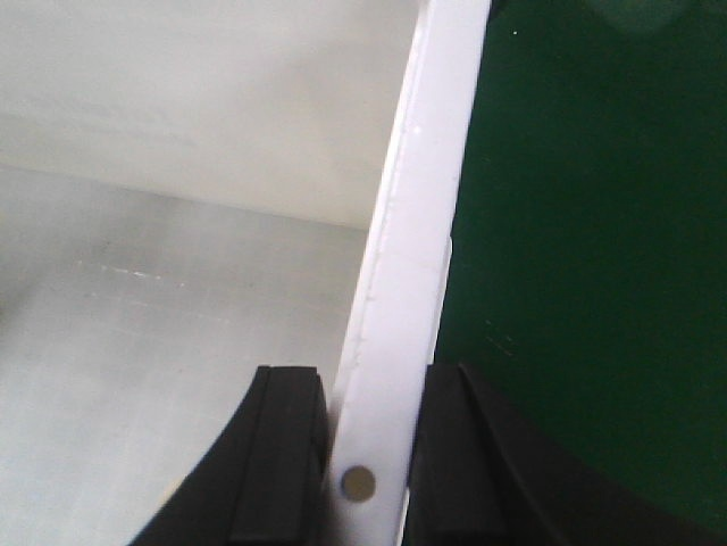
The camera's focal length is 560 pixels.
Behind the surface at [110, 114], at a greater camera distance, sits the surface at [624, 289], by 14.4 cm.
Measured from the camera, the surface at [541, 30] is 59.0 cm away.
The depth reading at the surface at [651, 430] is 39.0 cm.
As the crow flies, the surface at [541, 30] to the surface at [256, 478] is 61.0 cm.
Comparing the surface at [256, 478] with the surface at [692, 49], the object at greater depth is the surface at [692, 49].
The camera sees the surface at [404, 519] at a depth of 9.6 cm.
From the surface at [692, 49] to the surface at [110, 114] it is 54.8 cm.
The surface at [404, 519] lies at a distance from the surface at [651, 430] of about 35.9 cm.
